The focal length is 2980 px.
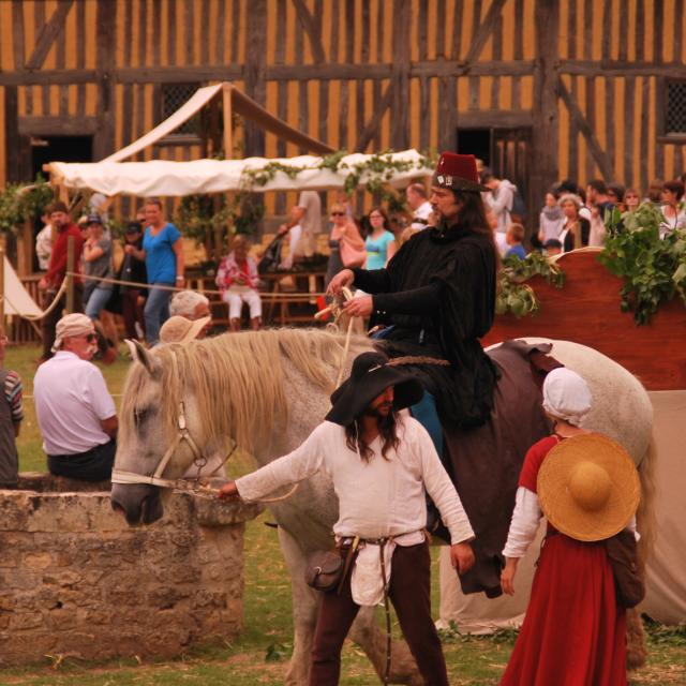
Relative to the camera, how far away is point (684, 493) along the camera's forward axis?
16.5 m

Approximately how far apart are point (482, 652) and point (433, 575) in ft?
10.4

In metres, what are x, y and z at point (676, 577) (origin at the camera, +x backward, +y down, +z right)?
(-16.43, 1.29, 1.84)

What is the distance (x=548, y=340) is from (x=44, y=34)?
35253 mm

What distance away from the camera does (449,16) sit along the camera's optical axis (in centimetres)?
4712

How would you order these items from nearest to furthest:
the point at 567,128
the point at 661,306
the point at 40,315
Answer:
the point at 661,306, the point at 40,315, the point at 567,128

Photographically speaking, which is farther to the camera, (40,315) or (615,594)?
(40,315)

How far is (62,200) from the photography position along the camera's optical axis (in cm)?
3837

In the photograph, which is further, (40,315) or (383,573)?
(40,315)

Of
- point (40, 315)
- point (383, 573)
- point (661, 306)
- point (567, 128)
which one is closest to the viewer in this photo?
point (383, 573)

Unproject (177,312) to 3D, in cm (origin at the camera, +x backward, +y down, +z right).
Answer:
(-2091, -21, -116)

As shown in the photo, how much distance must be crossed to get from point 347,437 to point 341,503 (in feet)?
1.06

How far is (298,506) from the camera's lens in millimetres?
12963

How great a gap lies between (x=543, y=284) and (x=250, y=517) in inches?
82.6

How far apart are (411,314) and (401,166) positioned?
84.9 ft

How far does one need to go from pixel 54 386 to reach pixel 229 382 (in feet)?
15.4

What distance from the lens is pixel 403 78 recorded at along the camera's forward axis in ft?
155

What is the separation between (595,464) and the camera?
11845mm

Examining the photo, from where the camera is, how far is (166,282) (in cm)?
3465

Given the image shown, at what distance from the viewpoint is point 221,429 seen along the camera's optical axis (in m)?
12.8

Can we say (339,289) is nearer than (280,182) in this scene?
Yes

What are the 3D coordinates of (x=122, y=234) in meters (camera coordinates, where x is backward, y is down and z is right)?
(-43.16, -1.58, -3.19)

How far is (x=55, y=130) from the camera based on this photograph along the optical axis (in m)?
49.3
